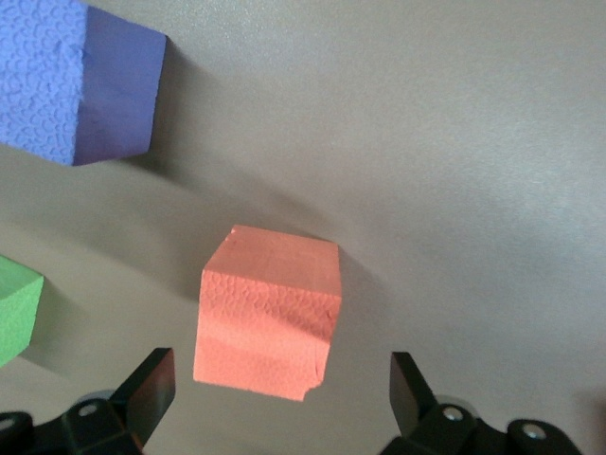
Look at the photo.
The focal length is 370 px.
To line the gripper up with the laid orange block, it should move 0.5 cm to the left and 3.7 cm up.
